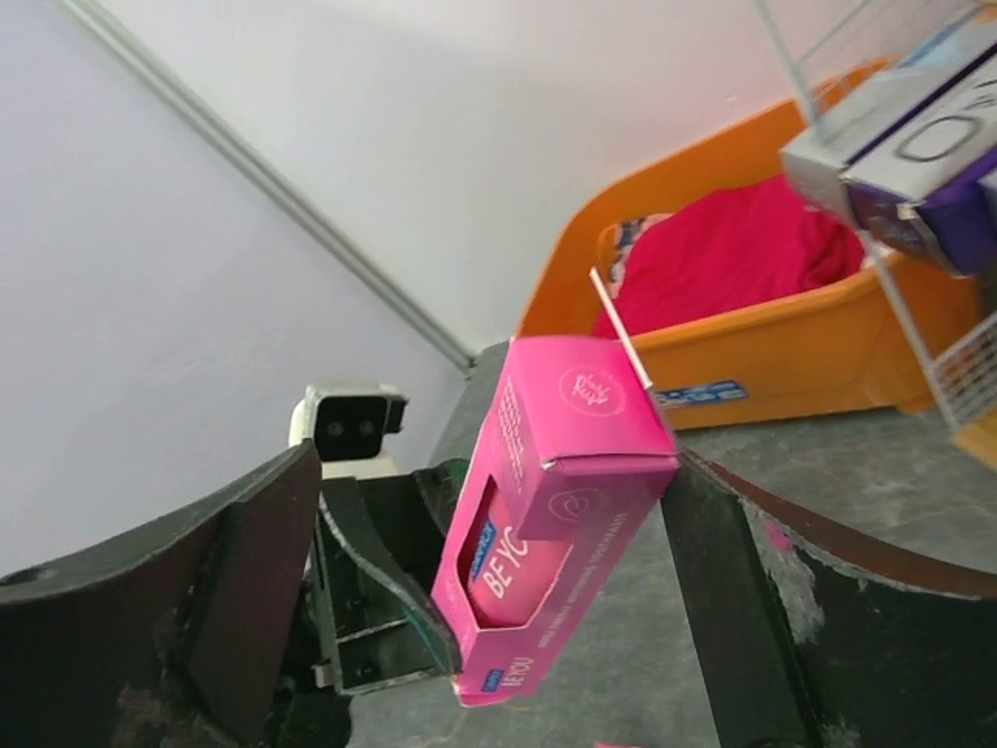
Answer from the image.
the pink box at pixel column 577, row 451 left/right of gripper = Right
